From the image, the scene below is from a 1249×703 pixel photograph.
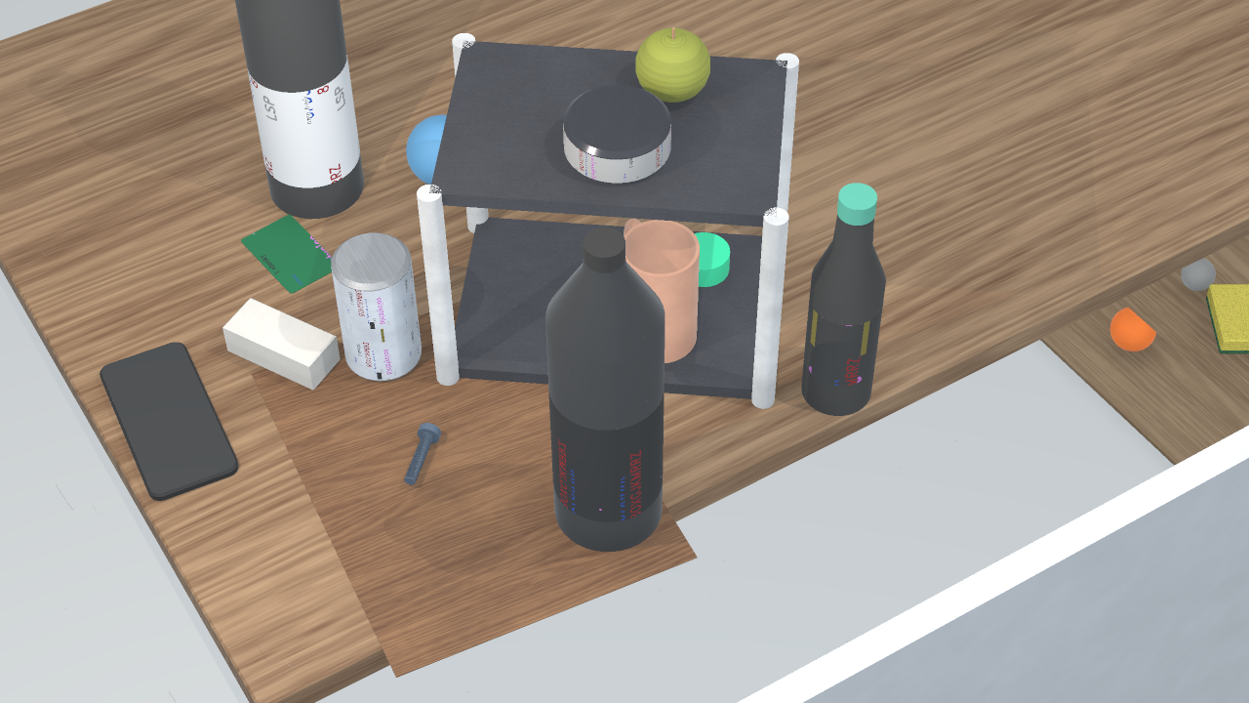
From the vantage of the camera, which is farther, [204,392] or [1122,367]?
[1122,367]

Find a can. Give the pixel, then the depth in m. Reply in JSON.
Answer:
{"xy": [617, 134], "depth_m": 1.634}

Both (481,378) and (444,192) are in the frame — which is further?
(481,378)

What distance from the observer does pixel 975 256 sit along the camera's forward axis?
74.88 inches

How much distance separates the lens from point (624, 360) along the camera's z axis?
151.4 cm

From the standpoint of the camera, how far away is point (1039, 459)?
276.2 centimetres

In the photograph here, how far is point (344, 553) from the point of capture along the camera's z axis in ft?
5.53

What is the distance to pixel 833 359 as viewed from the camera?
1727mm

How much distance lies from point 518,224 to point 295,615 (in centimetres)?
44.8

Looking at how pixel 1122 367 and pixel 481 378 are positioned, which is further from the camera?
pixel 1122 367

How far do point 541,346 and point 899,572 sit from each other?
3.184 ft

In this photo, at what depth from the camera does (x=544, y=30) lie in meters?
2.11

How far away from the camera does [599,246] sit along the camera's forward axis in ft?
4.85

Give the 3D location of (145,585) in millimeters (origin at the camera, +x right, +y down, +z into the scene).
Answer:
(-600, 293, 2635)

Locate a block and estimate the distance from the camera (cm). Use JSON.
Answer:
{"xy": [281, 344], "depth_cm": 179.0}

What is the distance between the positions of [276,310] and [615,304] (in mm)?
433

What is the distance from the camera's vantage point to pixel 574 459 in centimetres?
160.9

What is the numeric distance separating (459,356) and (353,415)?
0.340 feet

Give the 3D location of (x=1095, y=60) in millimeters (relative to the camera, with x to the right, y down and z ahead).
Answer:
(466, -288, 2078)
